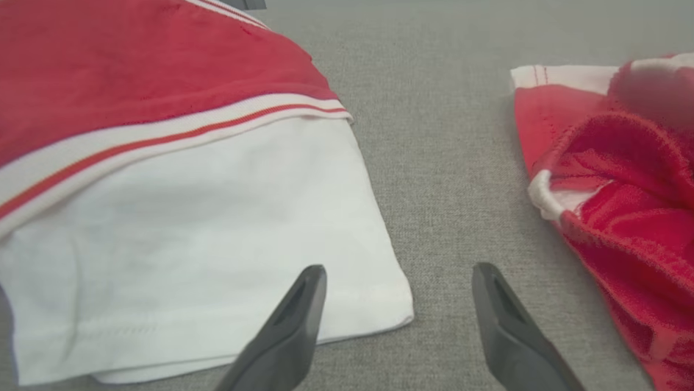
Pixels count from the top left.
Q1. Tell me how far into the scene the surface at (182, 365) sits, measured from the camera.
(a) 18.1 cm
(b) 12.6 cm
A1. b

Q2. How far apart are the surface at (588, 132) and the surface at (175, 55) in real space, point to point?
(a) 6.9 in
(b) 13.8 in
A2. a

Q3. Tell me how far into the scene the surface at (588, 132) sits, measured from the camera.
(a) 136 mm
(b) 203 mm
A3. a

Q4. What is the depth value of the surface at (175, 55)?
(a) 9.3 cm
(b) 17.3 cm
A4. b

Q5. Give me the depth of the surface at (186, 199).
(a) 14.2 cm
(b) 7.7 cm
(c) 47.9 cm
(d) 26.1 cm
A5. a

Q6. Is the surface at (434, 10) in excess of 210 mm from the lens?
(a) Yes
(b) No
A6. a

